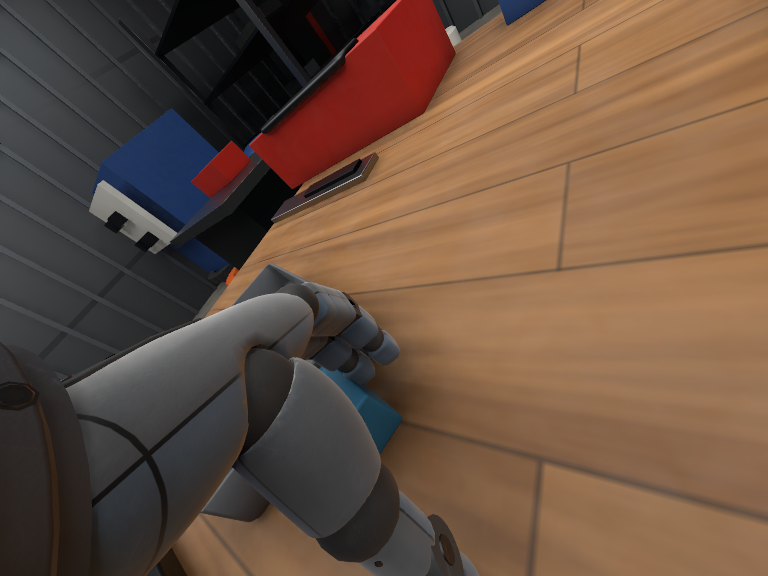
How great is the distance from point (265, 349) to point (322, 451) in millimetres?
28

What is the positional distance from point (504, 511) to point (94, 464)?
137 millimetres

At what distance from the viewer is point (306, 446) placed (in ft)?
0.21

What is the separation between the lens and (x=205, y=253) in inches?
140.07

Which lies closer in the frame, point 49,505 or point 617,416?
point 49,505

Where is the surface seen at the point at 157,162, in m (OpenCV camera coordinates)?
(-2.191, -1.214, 2.988)

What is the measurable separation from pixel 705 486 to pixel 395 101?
54.5 centimetres

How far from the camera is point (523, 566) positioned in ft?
0.36

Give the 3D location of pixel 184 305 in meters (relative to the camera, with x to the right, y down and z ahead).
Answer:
(-2.516, 0.221, 3.894)

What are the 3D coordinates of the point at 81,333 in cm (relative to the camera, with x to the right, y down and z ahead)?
(-313.1, 47.1, 319.6)

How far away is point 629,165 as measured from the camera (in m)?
0.19

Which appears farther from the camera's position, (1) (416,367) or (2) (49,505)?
(1) (416,367)

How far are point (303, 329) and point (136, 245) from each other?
4218 millimetres

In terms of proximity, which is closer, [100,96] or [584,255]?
[584,255]

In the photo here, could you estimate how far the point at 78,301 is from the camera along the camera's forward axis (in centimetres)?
322.9

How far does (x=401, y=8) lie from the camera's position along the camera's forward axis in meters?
0.47

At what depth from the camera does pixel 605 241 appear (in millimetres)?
168

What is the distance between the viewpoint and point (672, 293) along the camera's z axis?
134 millimetres

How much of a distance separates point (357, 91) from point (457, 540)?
0.57 m

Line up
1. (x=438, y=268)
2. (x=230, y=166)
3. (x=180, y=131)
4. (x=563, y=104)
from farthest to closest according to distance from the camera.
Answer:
(x=180, y=131), (x=230, y=166), (x=563, y=104), (x=438, y=268)

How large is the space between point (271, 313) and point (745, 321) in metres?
0.17

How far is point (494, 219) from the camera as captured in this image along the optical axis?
0.770 feet

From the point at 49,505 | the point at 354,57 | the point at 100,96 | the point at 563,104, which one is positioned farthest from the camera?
the point at 100,96
